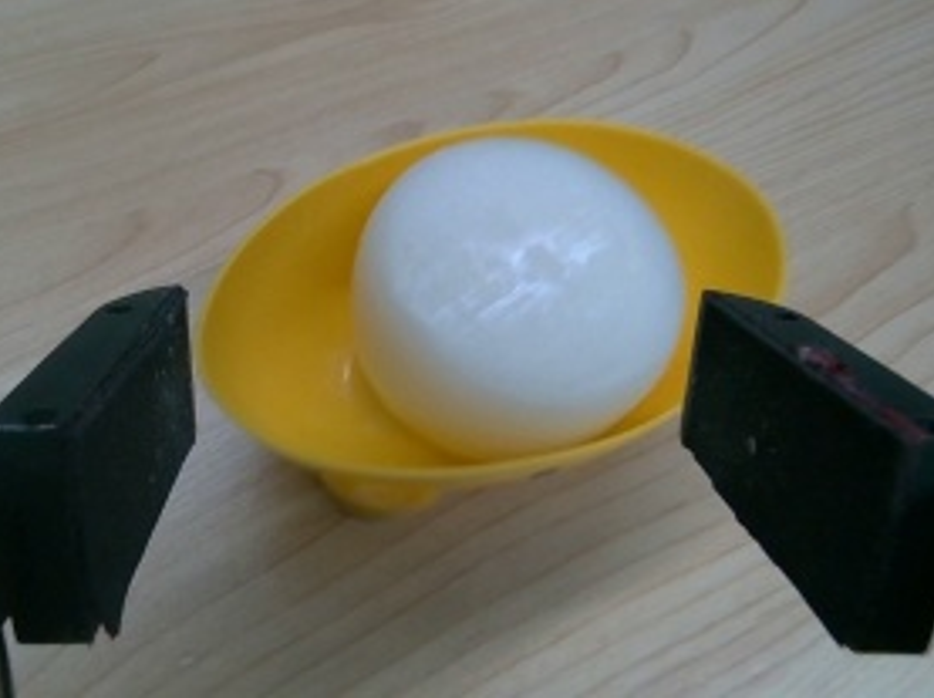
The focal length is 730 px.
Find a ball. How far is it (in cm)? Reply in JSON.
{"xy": [517, 295], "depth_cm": 13.4}
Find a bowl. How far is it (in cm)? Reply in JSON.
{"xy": [278, 345], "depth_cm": 15.5}
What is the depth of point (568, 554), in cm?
17.6
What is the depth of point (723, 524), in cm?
18.3
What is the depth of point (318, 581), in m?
0.168
